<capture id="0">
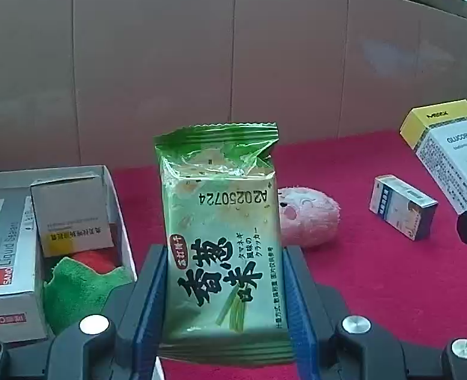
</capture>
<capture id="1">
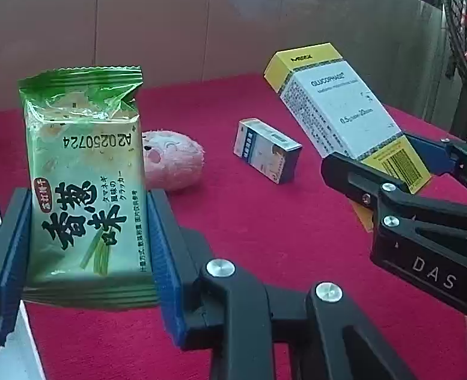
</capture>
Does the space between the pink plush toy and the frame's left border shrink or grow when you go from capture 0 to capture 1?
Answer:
shrink
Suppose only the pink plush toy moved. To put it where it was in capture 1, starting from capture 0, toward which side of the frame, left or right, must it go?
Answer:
left
